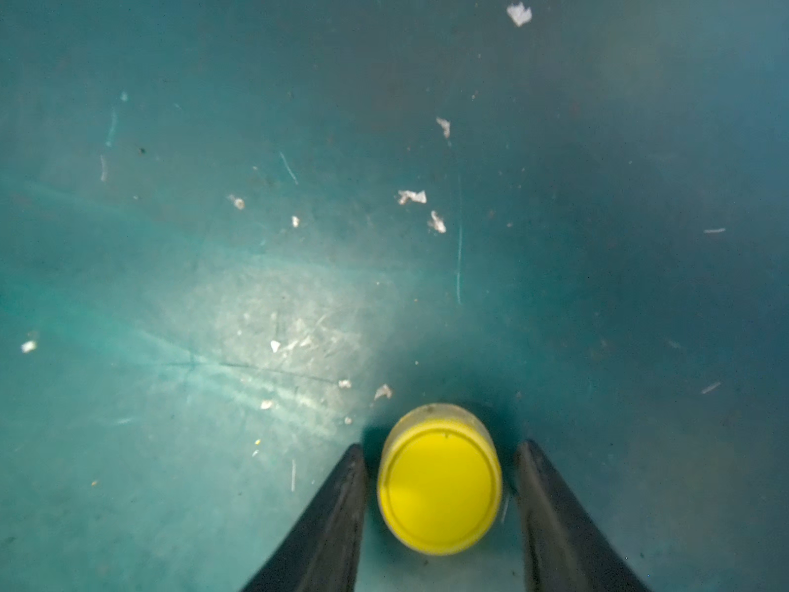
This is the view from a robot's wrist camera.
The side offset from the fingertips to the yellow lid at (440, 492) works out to 0.1 centimeters right.
